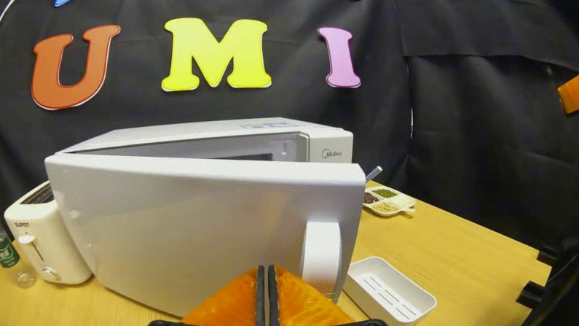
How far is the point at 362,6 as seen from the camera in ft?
2.54

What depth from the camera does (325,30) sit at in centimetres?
76.0

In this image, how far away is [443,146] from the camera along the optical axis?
2.851 ft

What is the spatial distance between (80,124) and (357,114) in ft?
3.14

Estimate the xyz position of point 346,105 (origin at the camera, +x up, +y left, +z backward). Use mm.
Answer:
(252, -222, -859)

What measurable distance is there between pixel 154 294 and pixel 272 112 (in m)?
0.66

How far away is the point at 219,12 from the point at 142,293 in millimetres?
835

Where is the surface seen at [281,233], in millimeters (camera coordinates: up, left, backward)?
(-52, 5, -144)

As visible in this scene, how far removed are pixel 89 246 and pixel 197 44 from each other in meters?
0.66

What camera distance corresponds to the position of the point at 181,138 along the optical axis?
239 mm

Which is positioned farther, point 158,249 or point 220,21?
point 220,21

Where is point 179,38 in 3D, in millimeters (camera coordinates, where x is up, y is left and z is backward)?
(429, 321, -548)

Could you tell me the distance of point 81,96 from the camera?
1.417 feet

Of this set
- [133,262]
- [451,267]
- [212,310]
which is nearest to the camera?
[212,310]

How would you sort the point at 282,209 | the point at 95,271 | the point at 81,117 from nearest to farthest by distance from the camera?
the point at 282,209, the point at 95,271, the point at 81,117

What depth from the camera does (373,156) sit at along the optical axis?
0.95 m

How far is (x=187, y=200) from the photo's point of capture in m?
0.14

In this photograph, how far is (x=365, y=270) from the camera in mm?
314

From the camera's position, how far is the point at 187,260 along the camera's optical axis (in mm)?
159

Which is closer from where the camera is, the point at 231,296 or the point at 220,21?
the point at 231,296

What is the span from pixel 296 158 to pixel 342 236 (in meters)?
0.17

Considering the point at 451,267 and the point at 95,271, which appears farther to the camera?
the point at 451,267

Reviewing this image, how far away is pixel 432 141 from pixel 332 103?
0.49 meters
